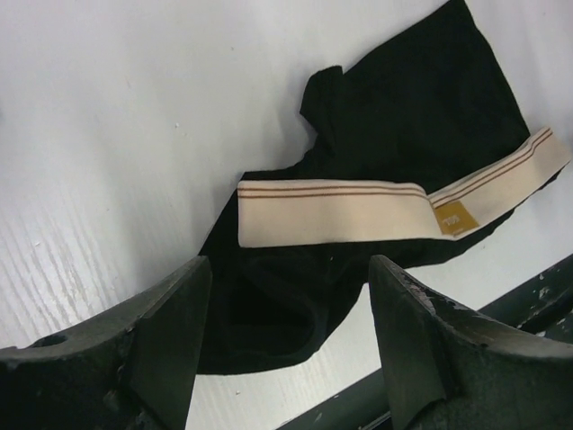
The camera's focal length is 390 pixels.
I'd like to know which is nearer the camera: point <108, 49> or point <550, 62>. Point <108, 49>
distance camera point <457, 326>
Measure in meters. 0.080 m
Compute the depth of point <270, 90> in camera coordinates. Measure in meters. 0.238 m
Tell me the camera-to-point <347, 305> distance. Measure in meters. 0.223 m
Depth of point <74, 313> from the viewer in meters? 0.199 m
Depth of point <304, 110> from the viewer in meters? 0.226 m
